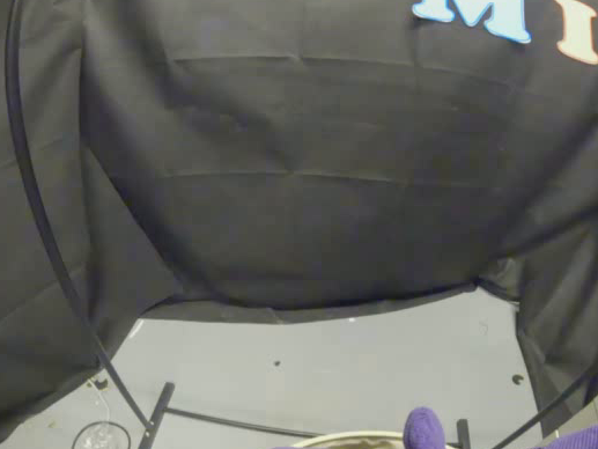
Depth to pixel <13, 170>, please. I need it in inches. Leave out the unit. 27.4
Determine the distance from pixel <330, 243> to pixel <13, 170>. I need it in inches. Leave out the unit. 36.2
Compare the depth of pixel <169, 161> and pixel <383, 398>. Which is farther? pixel <169, 161>
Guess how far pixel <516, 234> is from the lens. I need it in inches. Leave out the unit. 47.5
